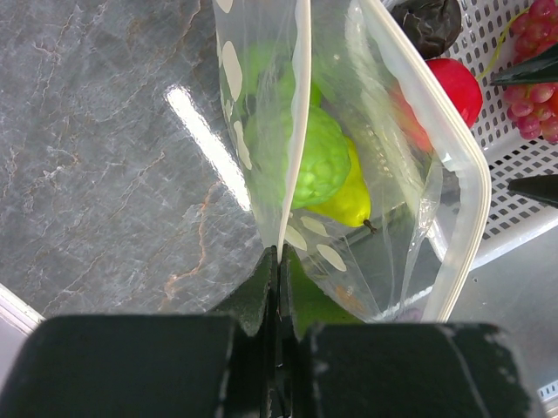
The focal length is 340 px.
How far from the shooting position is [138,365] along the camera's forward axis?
31 mm

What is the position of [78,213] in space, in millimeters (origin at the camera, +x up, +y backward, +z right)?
(-3, -346, -210)

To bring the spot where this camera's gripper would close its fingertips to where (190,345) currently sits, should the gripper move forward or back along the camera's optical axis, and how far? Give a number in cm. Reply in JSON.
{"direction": "back", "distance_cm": 11.7}

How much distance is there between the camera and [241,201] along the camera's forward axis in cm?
36.9

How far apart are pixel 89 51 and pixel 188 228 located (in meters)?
0.187

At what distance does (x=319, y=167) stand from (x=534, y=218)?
24.1 centimetres

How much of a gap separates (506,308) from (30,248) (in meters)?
0.628

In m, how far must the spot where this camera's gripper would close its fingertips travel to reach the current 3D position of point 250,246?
0.248

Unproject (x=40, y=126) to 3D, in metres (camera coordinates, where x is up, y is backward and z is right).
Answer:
(0.076, -0.307, -0.221)

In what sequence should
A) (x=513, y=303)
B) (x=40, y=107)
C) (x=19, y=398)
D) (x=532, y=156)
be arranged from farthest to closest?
1. (x=513, y=303)
2. (x=532, y=156)
3. (x=40, y=107)
4. (x=19, y=398)

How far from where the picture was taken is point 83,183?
0.334 m

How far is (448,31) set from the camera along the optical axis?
0.274 meters

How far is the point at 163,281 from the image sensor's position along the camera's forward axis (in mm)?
394

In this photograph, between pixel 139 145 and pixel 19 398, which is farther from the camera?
pixel 139 145

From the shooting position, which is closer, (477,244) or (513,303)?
(477,244)

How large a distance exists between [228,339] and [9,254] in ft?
1.391

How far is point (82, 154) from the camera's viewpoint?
1.059 feet

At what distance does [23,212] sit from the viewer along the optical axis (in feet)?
1.102

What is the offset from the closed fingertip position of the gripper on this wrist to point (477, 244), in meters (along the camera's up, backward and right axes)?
(-0.003, -0.070, 0.126)

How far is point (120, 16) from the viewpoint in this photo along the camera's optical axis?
28.3cm

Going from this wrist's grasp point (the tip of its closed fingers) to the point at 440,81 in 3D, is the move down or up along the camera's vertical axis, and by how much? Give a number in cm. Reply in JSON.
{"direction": "up", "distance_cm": 12.3}

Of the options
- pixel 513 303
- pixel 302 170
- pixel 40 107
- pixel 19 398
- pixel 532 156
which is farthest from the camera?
pixel 513 303

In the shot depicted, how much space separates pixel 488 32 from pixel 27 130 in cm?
44.5

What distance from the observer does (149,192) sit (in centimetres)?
34.8

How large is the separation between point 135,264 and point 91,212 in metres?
0.073

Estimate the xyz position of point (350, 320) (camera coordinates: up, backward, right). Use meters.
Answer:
(-0.025, -0.079, 0.015)

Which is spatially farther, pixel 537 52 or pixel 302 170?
pixel 537 52
